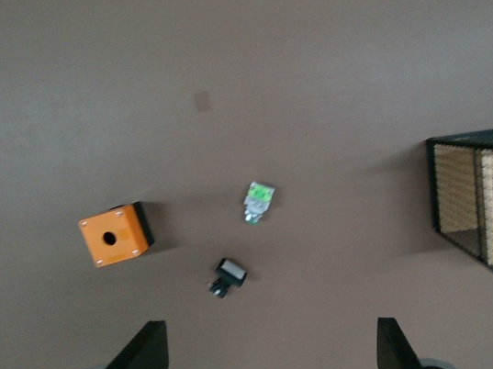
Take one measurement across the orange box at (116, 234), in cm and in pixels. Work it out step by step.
Actual size ≈ 8.0 cm
Opposite edges: (108, 210), (126, 259)
Size in the image = sqrt((126 - 108)^2 + (259 - 210)^2) = 52 px
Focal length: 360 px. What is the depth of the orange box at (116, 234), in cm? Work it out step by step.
Depth = focal length * actual size / size in the image = 360 * 8.0 / 52 = 55.4 cm
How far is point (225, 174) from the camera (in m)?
0.586
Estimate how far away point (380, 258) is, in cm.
61.5
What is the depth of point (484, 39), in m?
0.554
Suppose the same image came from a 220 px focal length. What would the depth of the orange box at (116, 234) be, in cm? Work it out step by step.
Depth = focal length * actual size / size in the image = 220 * 8.0 / 52 = 33.8 cm
